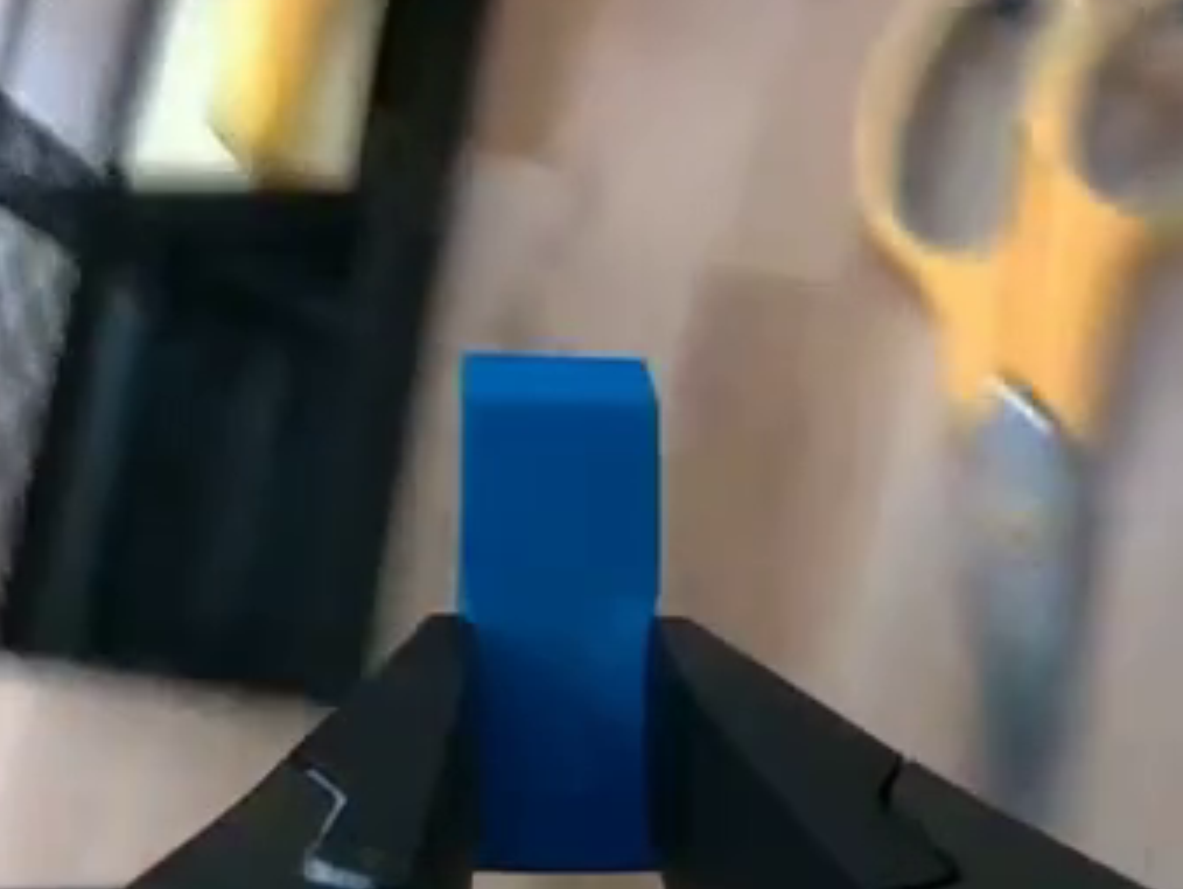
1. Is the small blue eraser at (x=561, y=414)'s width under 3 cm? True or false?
True
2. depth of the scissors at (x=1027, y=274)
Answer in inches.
~8.4 in
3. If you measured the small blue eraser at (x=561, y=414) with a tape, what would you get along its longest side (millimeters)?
~45 mm
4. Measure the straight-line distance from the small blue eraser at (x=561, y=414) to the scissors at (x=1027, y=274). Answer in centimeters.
~15.2 cm
